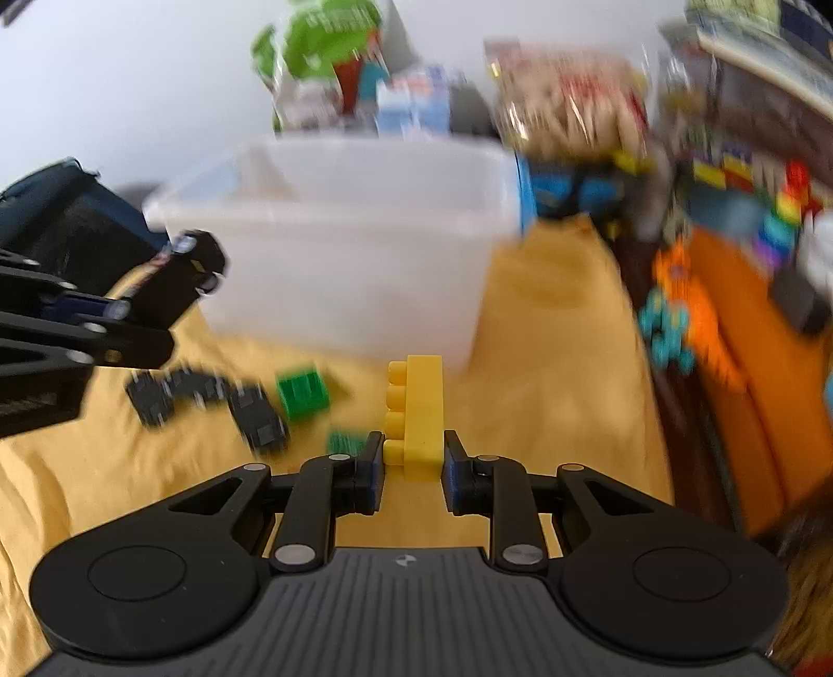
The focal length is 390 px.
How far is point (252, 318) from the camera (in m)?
0.295
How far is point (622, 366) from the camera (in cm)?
27.6
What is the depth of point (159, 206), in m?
0.227
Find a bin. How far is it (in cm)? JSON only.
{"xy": [354, 261], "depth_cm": 23.1}
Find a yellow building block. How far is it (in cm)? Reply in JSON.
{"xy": [417, 412], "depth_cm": 13.3}
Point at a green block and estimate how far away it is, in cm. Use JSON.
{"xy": [302, 391], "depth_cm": 26.4}
